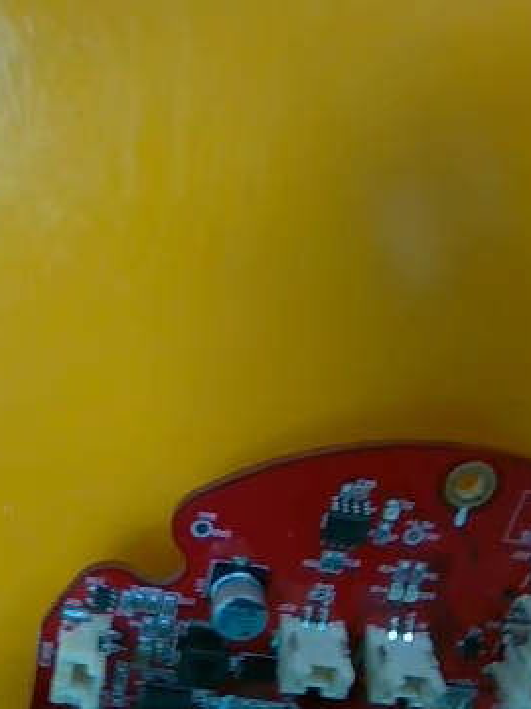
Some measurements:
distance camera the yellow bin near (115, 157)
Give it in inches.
3.6in
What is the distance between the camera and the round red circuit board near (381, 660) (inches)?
3.8in
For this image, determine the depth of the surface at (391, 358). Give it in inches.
4.1in
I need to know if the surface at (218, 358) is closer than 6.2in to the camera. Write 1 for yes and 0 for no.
1
